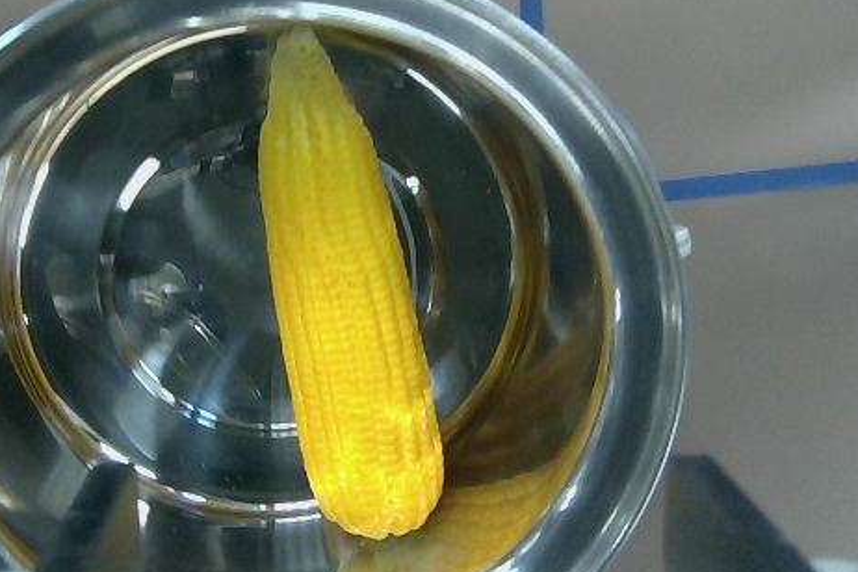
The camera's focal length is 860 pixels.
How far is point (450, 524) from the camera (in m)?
0.293
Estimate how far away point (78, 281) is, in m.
0.315
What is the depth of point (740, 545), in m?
0.118
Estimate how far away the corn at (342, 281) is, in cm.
28.5
